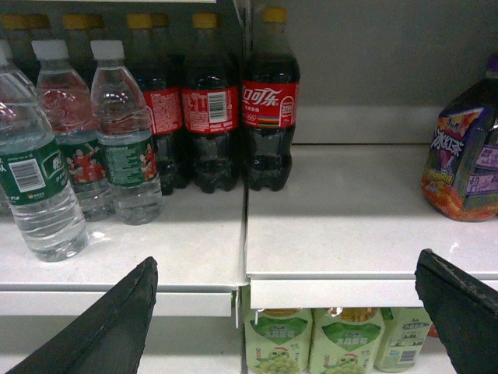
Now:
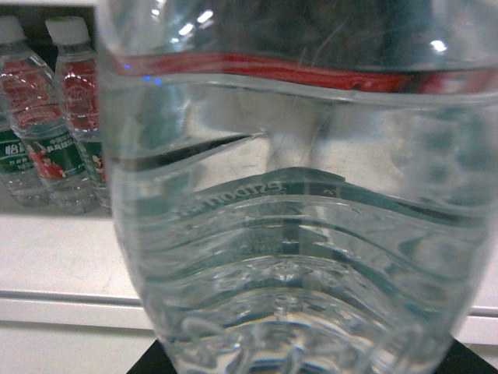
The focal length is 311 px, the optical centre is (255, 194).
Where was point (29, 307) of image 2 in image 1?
out of view
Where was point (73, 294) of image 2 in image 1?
[37, 284]
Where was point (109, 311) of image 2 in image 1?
[72, 298]
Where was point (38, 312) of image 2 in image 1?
[0, 305]
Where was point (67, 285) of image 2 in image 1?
[31, 276]
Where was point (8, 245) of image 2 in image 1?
out of view
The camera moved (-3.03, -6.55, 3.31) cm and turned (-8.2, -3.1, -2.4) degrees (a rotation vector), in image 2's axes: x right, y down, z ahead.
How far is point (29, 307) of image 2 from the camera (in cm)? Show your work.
Match in image 1: out of view, so can't triangulate
Depth ≈ 31.7 cm
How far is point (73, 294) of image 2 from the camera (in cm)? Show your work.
Match in image 1: (37, 284)
Lens distortion: small
Corrected for the turn = (37, 284) rotated by (8.2, 3.1, 2.4) degrees = (64, 227)
Shift in y = 227 − 294 = -67 px
Pixels from centre = 227 − 194 = 33 px
Depth = (focal length × move down − pixels from centre × move ahead) ÷ shift = (311 × (-6.55) − 33 × 3.31) ÷ (-67) = (-2037.05 − 109.23) ÷ (-67) = -2146.28 ÷ (-67) = 32.0 cm
